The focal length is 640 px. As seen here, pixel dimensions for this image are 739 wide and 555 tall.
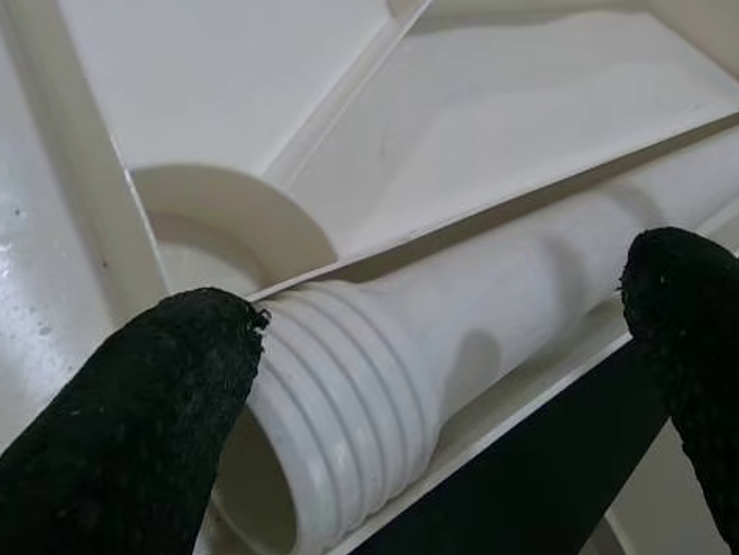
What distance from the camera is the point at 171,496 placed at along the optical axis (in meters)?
0.074

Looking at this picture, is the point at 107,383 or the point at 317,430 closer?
the point at 107,383

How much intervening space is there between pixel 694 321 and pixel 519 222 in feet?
0.326

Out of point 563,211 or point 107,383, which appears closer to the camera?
point 107,383

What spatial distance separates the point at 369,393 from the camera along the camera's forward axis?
0.401ft

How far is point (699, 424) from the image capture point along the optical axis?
78 mm

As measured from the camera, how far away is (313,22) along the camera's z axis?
179 mm

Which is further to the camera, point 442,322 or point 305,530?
point 442,322

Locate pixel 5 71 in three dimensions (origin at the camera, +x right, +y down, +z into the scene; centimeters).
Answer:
(-7.6, -4.3, 13.5)

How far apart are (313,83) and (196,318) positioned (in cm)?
10.6

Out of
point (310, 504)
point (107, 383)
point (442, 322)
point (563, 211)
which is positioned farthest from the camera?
point (563, 211)

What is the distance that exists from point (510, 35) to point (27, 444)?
0.681 ft

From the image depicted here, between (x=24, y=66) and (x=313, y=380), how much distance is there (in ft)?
0.302

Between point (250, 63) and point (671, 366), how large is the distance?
5.07 inches

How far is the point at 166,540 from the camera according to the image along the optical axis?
0.242 feet

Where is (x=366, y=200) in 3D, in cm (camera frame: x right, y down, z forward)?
(-0.1, -2.2, 18.1)

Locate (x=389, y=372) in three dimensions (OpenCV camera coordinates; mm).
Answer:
(4, 19, 127)

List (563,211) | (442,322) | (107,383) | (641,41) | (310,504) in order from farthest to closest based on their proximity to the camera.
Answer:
(641,41) → (563,211) → (442,322) → (310,504) → (107,383)

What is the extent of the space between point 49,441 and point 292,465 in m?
0.051

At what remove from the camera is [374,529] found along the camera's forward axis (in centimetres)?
13.0

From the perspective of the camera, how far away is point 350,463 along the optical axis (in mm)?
116

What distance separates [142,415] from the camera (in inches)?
2.74

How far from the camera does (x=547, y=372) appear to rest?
174mm
